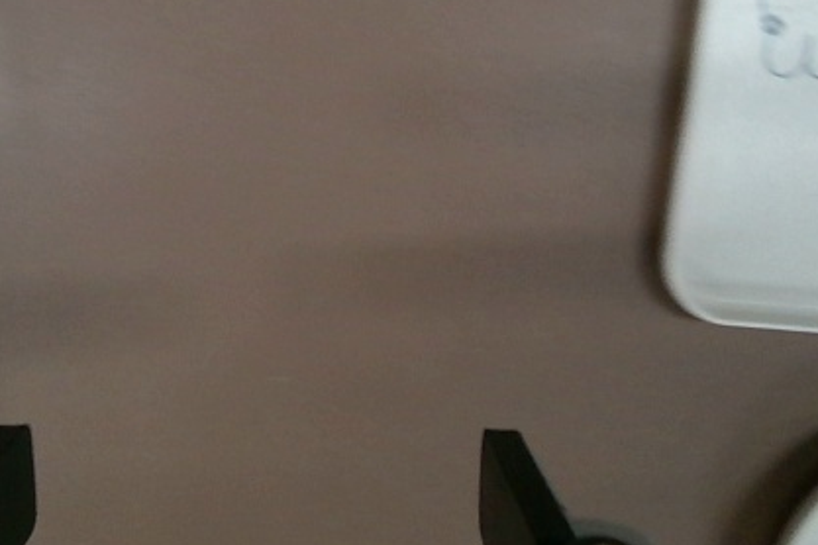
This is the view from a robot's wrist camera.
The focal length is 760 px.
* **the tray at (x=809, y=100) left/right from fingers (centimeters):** right by 25
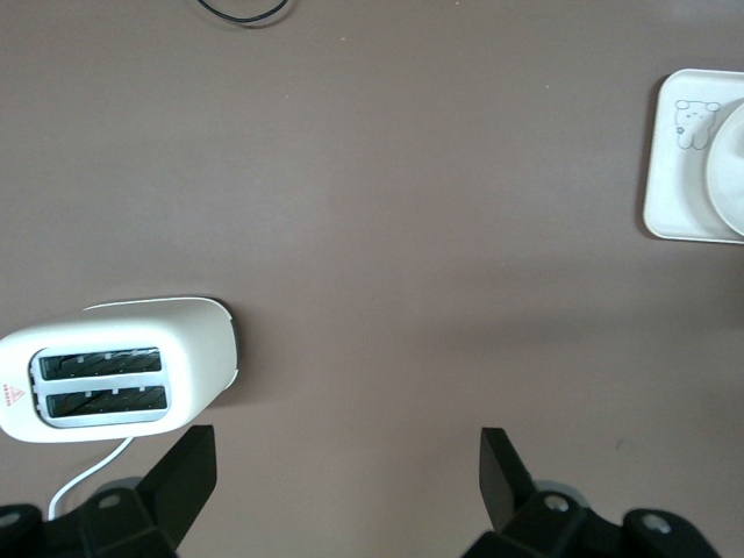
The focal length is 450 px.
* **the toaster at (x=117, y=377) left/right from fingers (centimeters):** left by 28
